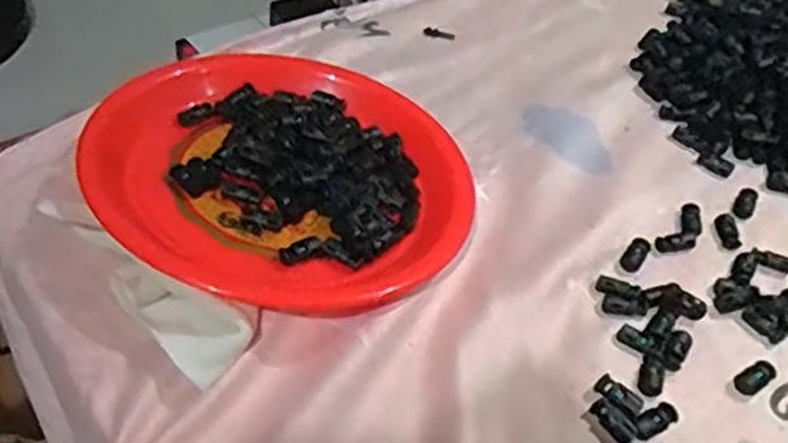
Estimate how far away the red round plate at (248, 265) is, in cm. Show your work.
Endpoints: (81, 129), (472, 228)
Real span ≈ 28.2 cm
Span in pixels = √((472 − 81)² + (228 − 129)²) = 403 px
Focal length ≈ 750 px
Distance = focal length × real span ÷ span in pixels = 750 × 28.2 ÷ 403 = 52.5 cm
